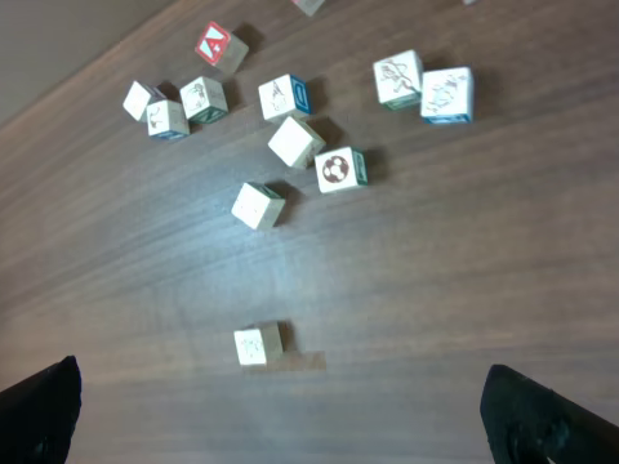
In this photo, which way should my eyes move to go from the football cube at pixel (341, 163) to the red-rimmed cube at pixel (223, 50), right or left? Left
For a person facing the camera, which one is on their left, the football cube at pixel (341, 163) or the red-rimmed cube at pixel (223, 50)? The football cube
